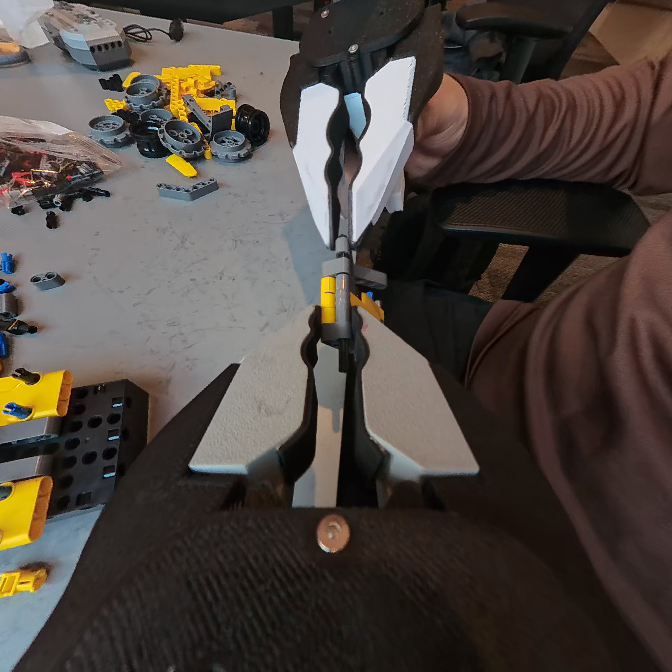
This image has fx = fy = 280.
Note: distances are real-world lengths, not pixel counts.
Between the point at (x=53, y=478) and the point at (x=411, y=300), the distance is 0.313 m.
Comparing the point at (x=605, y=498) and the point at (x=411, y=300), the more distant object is the point at (x=411, y=300).
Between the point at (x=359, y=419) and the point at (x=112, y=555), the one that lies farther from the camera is the point at (x=359, y=419).
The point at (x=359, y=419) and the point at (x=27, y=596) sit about 0.172 m from each other.
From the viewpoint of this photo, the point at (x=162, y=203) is 0.247 m away.
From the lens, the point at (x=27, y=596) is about 0.122 m away.
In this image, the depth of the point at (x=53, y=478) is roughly 0.123 m.
